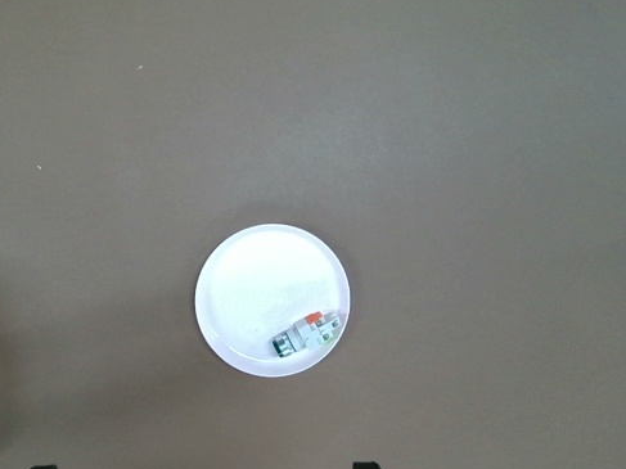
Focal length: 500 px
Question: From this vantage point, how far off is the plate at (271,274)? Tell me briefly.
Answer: The plate at (271,274) has a depth from the camera of 0.601 meters.

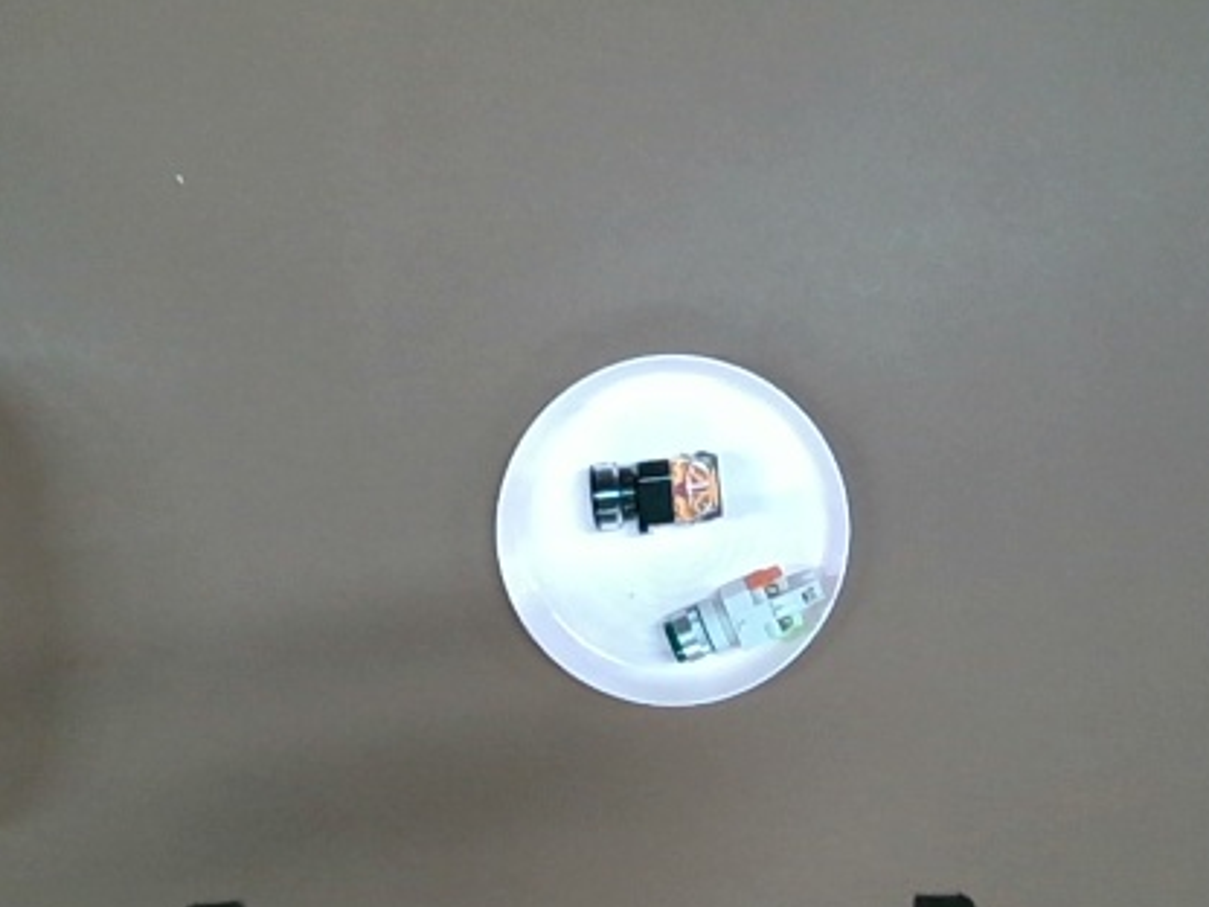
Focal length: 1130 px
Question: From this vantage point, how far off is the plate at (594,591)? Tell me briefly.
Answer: The plate at (594,591) has a depth from the camera of 0.604 meters.

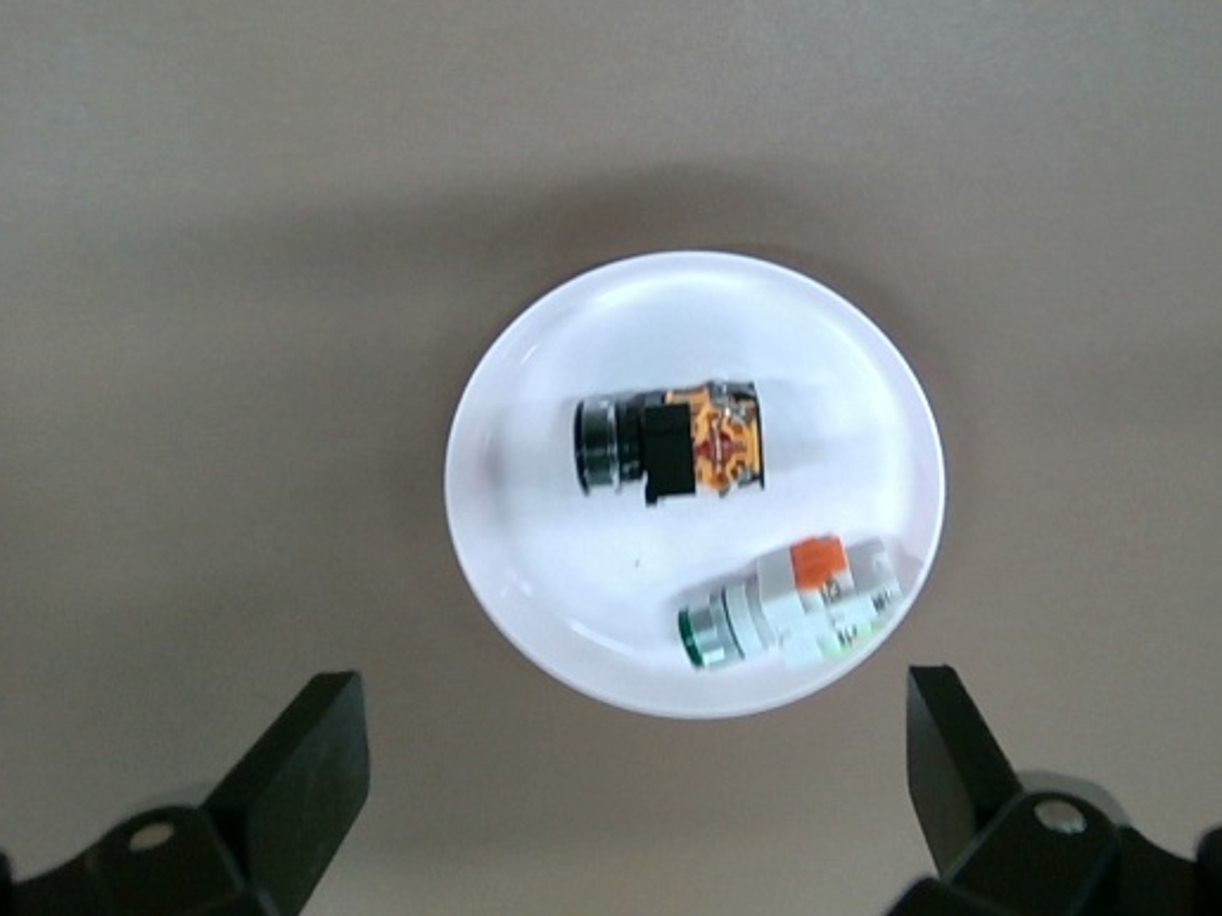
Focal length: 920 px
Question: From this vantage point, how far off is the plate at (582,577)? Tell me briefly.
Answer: The plate at (582,577) has a depth from the camera of 0.366 meters.

